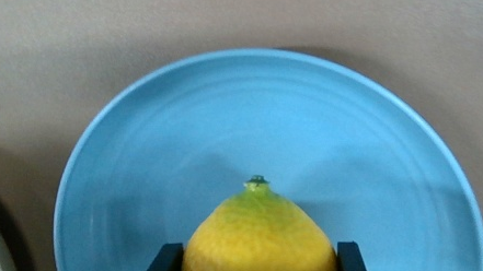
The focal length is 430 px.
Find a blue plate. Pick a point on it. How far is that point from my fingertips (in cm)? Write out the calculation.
Where the fingertips would meet: pixel (260, 259), depth ≈ 16.4 cm
Blue plate: pixel (218, 119), depth ≈ 19.0 cm
Ahead = object depth − fingertip depth = 19.0 − 16.4 = 2.6 cm
Right of the fingertips ≈ -2.1 cm
Down from the fingertips ≈ -5.3 cm
Distance = √(ahead² + right² + down²) = √(2.6² + (-2.1)² + (-5.3)²) = 6.3 cm
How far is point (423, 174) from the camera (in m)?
0.179
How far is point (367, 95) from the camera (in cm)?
17.1
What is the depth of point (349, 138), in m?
0.183
